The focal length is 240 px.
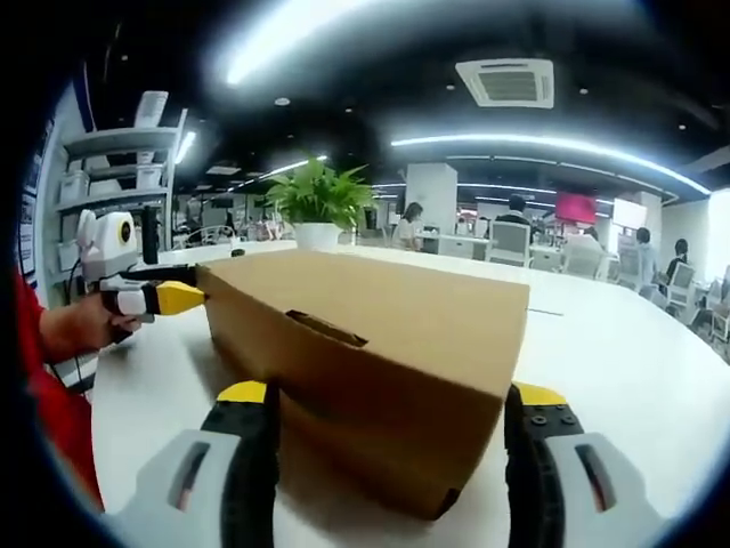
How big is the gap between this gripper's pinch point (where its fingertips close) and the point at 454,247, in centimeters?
321.3

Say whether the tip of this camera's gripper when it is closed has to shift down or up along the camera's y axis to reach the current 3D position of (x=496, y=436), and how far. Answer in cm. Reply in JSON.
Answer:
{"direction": "down", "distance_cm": 5.4}

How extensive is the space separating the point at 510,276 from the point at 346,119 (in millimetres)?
3520

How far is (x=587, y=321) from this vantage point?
317 millimetres

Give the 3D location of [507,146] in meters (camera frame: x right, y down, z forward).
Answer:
(2.223, -2.377, 3.448)

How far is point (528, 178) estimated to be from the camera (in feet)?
13.723

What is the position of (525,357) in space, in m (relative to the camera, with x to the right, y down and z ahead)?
(0.161, 0.090, 0.229)

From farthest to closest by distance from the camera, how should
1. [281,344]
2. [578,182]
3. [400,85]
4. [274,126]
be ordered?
[578,182] → [274,126] → [400,85] → [281,344]

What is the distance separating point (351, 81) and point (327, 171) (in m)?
2.385

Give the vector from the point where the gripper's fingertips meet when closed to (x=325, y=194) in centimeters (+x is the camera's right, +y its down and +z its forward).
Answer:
(-18.8, -31.0, 55.8)

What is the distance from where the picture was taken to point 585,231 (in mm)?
2072

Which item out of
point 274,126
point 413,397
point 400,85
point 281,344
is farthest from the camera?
point 274,126

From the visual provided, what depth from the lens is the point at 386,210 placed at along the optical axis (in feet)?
16.473

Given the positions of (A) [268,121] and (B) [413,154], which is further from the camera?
(B) [413,154]

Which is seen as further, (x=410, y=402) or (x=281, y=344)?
(x=281, y=344)

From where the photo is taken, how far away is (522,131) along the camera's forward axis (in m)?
2.653

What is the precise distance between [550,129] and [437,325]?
387.5 centimetres

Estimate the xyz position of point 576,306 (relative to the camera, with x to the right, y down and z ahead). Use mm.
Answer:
(423, 62, 400)

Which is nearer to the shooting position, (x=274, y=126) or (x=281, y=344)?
(x=281, y=344)

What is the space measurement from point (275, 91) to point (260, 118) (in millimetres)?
788

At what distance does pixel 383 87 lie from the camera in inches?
86.29

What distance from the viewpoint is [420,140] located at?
3.577 meters

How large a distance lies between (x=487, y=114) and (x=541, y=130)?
0.888m

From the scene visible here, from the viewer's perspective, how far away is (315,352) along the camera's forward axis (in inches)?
3.35

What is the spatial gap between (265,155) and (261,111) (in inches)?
71.94

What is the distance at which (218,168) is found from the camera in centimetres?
411.9

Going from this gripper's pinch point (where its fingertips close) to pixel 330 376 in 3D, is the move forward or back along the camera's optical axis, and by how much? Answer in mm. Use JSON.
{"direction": "back", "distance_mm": 45}
